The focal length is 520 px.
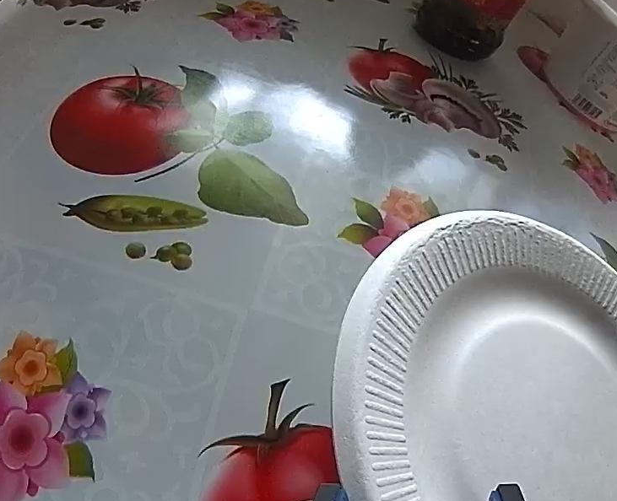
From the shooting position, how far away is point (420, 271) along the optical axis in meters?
0.16

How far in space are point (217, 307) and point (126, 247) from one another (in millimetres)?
43

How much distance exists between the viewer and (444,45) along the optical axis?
34.7cm

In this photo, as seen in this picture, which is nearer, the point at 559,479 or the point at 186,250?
the point at 559,479

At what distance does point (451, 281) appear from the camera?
17.1 centimetres

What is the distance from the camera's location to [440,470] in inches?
5.44

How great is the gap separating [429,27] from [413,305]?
26.6 cm

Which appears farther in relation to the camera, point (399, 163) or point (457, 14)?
point (457, 14)

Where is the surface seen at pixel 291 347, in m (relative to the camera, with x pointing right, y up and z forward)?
(-0.006, -0.034, 0.181)

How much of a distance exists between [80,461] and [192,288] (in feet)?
0.24

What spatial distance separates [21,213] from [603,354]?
245 mm

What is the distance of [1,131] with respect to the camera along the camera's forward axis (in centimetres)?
20.5

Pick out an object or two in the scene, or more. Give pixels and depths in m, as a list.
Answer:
- white foam plate (519,427): 0.159 m

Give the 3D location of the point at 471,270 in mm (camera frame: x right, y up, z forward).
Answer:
(57, -6, 177)

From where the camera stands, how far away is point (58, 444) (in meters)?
0.14

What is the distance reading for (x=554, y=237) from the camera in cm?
19.8

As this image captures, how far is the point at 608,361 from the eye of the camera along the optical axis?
0.19 metres

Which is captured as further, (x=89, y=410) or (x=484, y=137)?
(x=484, y=137)
